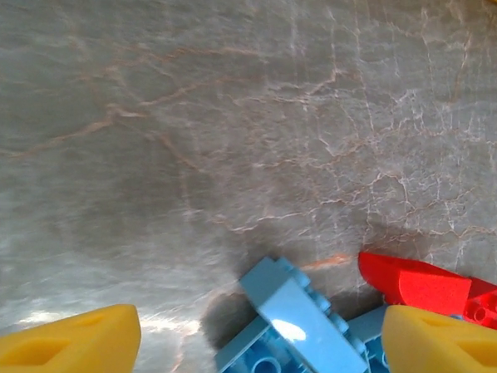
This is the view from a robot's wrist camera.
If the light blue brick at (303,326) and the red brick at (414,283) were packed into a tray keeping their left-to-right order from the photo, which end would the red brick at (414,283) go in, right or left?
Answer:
right
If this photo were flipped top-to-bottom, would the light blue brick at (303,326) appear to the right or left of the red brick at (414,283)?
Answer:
left
